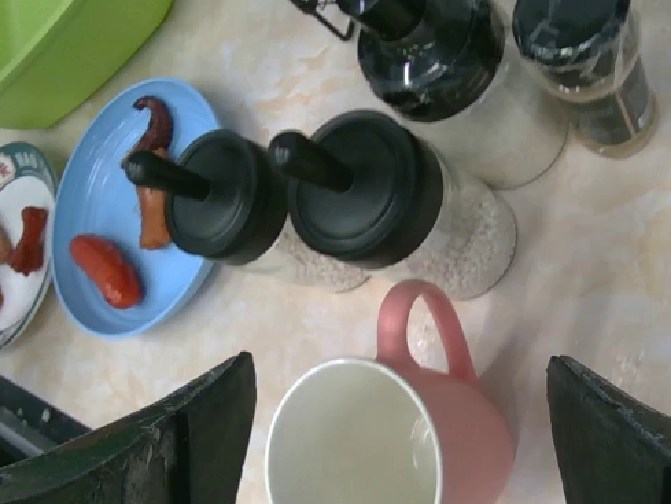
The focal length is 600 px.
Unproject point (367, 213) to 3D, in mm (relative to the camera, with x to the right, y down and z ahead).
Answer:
(13, -14, 228)

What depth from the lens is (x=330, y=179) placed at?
0.734ft

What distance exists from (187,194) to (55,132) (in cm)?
39.5

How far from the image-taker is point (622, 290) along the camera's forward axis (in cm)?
26.6

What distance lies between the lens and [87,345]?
1.675 ft

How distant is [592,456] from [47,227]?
0.56 metres

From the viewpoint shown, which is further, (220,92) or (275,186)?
(220,92)

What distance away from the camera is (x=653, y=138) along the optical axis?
0.895 feet

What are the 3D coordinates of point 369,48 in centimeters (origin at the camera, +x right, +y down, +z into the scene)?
(1.4, -8.0, 23.8)

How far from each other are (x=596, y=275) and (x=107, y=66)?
0.45 meters

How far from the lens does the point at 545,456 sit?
0.27 m

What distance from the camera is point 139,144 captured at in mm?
482

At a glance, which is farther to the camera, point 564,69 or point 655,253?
point 655,253

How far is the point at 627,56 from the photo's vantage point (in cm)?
20.9

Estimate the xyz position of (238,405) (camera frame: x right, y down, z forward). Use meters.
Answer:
(-0.022, 0.035, 0.136)

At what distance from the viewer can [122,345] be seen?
0.48 meters

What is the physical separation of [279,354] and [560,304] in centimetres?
18.4

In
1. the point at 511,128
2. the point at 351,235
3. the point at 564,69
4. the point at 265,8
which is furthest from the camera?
the point at 265,8

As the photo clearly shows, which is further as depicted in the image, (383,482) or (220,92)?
(220,92)

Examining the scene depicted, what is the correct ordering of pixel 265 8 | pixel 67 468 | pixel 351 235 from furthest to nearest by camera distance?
pixel 265 8, pixel 351 235, pixel 67 468

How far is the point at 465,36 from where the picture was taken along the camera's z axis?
8.60 inches

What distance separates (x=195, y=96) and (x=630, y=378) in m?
0.34

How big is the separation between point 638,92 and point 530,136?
2.02 inches
